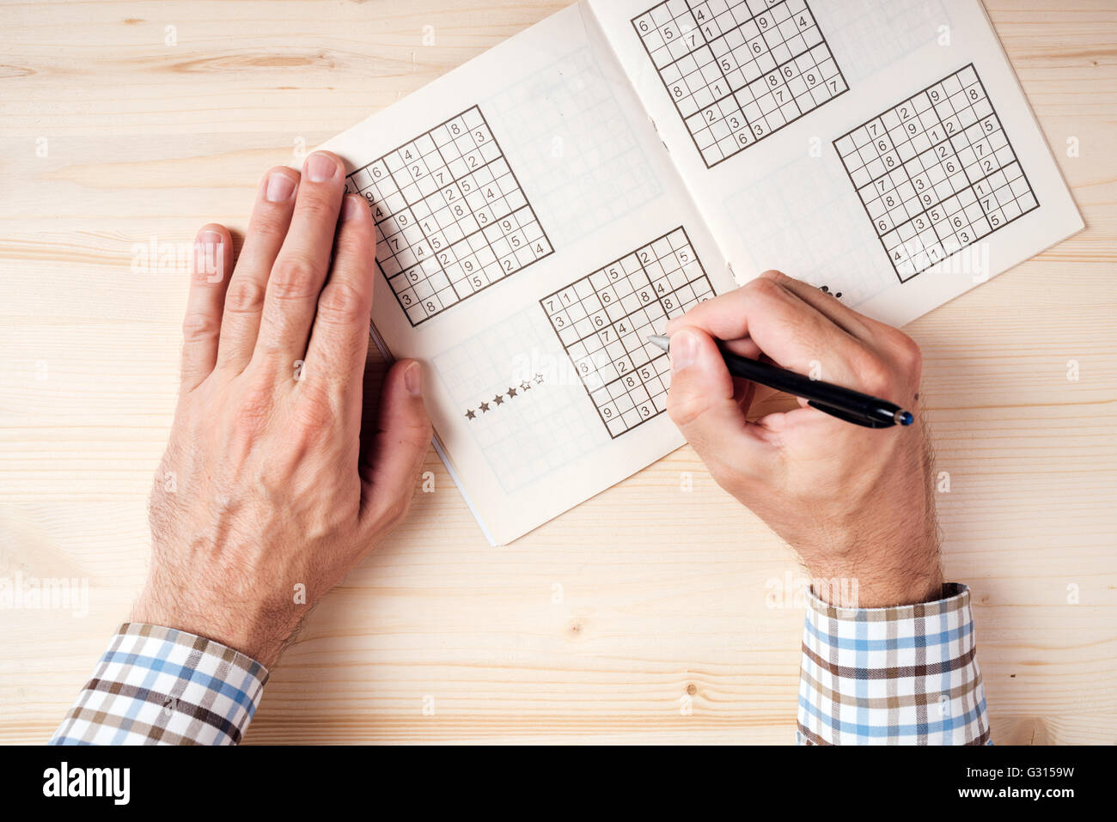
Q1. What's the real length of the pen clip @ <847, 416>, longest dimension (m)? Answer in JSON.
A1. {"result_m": 0.037}

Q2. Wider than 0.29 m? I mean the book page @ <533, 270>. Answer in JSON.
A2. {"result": false}

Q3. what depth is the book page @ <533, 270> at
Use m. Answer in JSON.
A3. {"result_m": 0.467}

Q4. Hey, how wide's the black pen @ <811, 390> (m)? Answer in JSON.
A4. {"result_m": 0.010}

